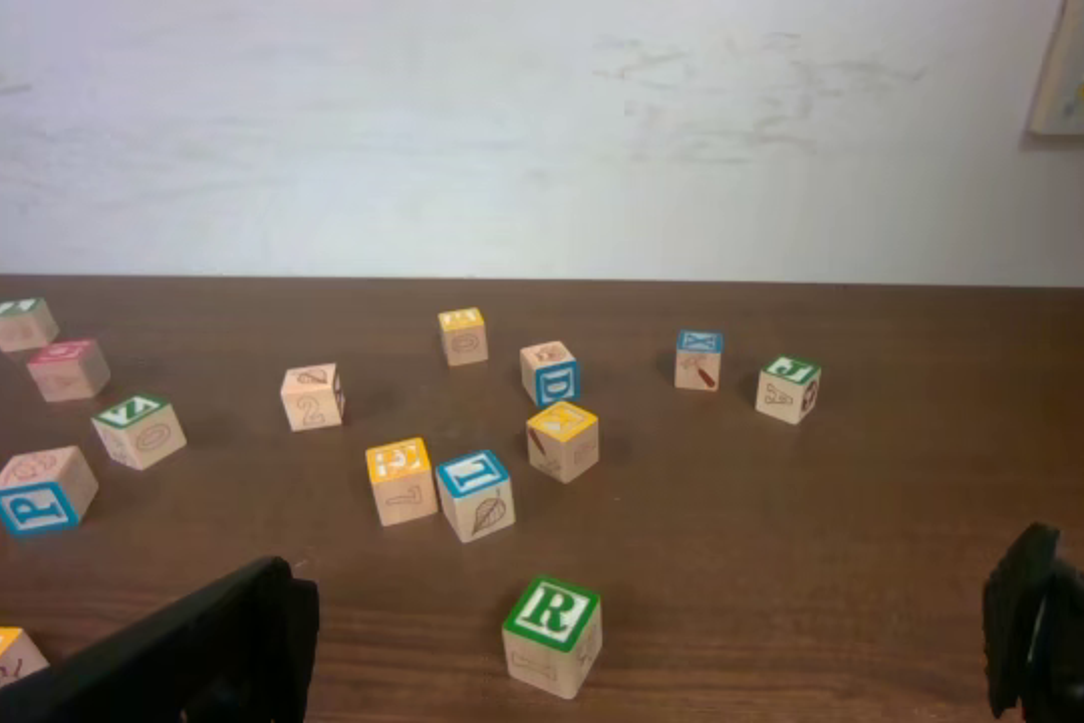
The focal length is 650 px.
width of the cube at <559, 428> in scene	3.9cm
